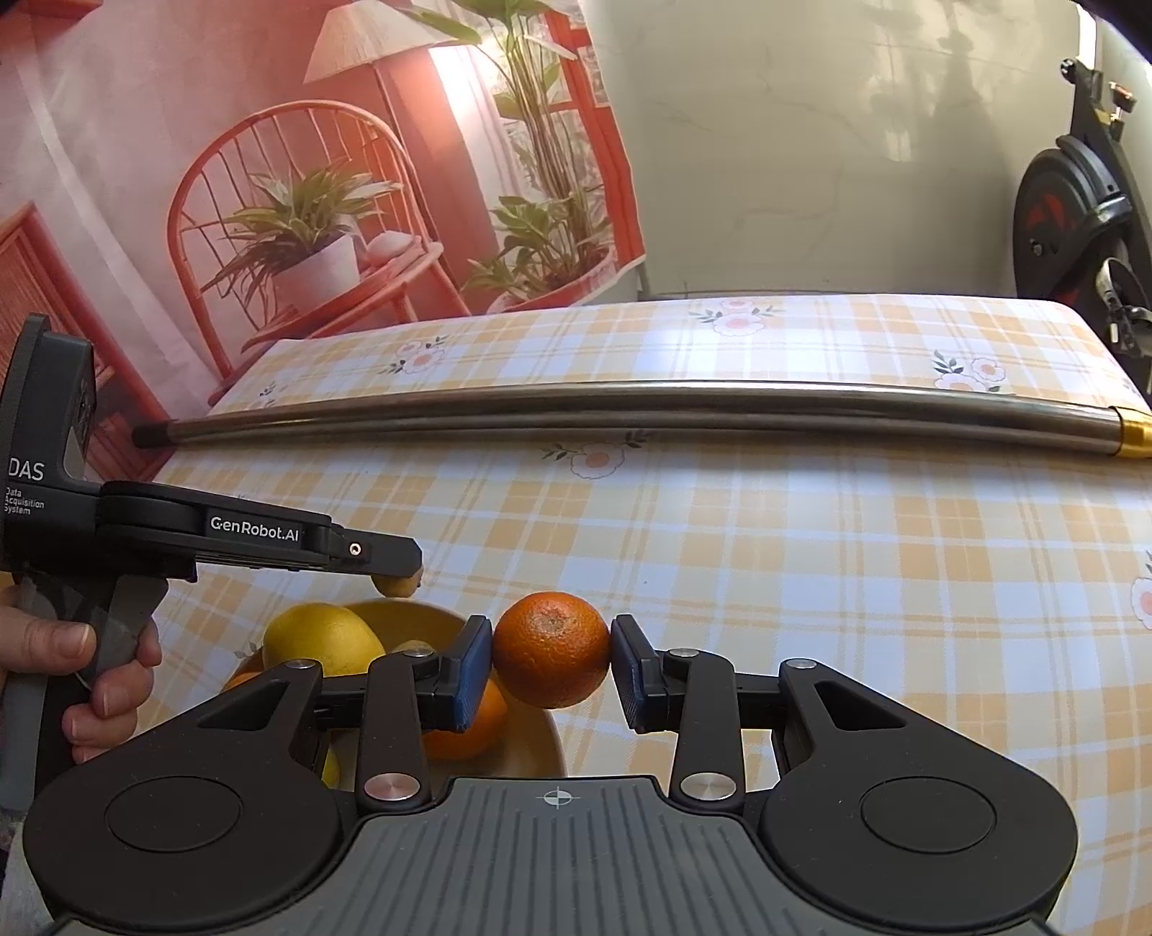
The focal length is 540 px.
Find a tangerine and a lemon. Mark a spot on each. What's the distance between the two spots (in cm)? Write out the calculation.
Tangerine: pixel (549, 641), depth ≈ 12.9 cm
Lemon: pixel (333, 635), depth ≈ 20.6 cm
Offset across the image ≈ 9.2 cm
Depth offset = 20.6 − 12.9 = 7.7 cm
Total distance = √(offset across the image² + depth offset²) = √(9.2² + 7.7²) = 12.0 cm
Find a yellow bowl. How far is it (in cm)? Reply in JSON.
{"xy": [530, 745], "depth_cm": 18.6}
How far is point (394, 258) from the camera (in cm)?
78.6
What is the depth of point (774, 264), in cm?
118.3
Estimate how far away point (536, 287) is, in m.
1.00
